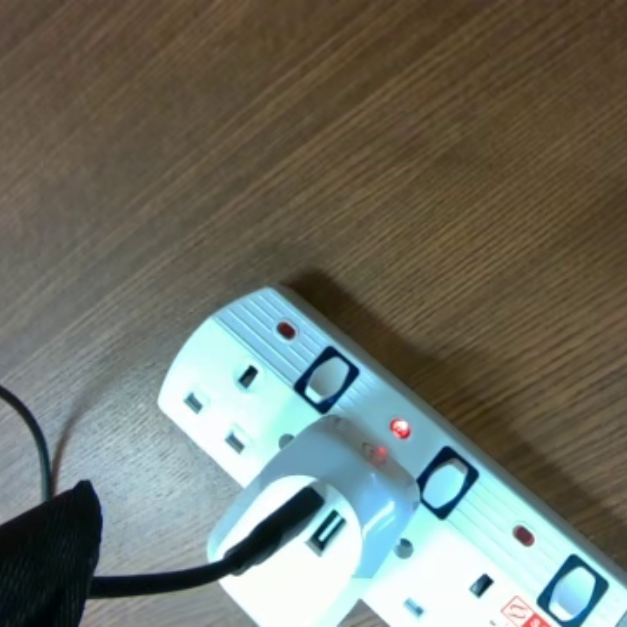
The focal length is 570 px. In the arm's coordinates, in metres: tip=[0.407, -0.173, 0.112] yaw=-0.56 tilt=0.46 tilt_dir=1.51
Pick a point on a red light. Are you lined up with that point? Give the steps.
Red light: at (399, 425)
Where the gripper would land: (449, 397)
Offset right in the image ≈ -0.015 m
Offset up in the image ≈ -0.007 m
Image right, in the arm's axes = (cos(yaw), sin(yaw)) = (cos(-0.56), sin(-0.56)) = (0.847, -0.531)
Image up, in the arm's axes = (-sin(yaw), cos(yaw)) = (0.531, 0.847)
Move = offset right * image right + offset up * image up = -0.015 * (0.847, -0.531) + (-0.007) * (0.531, 0.847) = (-0.016, 0.002) m
Goal = tip + move = (0.407, -0.173) + (-0.016, 0.002) = (0.391, -0.171) m
Distance to move = sqrt((-0.016)^2 + 0.002^2) = 0.016 m
Lined up (within 0.02 m)? 0.016 < 0.02, so yes
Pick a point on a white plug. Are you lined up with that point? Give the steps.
White plug: at (302, 589)
Where the gripper would land: (449, 397)
Offset right in the image ≈ -0.037 m
Offset up in the image ≈ -0.049 m
Image right, in the arm's axes = (cos(yaw), sin(yaw)) = (cos(-0.56), sin(-0.56)) = (0.847, -0.531)
Image up, in the arm's axes = (-sin(yaw), cos(yaw)) = (0.531, 0.847)
Move = offset right * image right + offset up * image up = -0.037 * (0.847, -0.531) + (-0.049) * (0.531, 0.847) = (-0.057, -0.022) m
Goal = tip + move = (0.407, -0.173) + (-0.057, -0.022) = (0.350, -0.195) m
Distance to move = sqrt((-0.057)^2 + (-0.022)^2) = 0.061 m
Lined up (within 0.02 m)? 0.061 >= 0.02, so no
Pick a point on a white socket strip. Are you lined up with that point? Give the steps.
White socket strip: at (472, 580)
Where the gripper would land: (449, 397)
Offset right in the image ≈ 0.010 m
Offset up in the image ≈ -0.057 m
Image right, in the arm's axes = (cos(yaw), sin(yaw)) = (cos(-0.56), sin(-0.56)) = (0.847, -0.531)
Image up, in the arm's axes = (-sin(yaw), cos(yaw)) = (0.531, 0.847)
Move = offset right * image right + offset up * image up = 0.010 * (0.847, -0.531) + (-0.057) * (0.531, 0.847) = (-0.022, -0.054) m
Goal = tip + move = (0.407, -0.173) + (-0.022, -0.054) = (0.385, -0.227) m
Distance to move = sqrt((-0.022)^2 + (-0.054)^2) = 0.058 m
Lined up (within 0.02 m)? 0.058 >= 0.02, so no
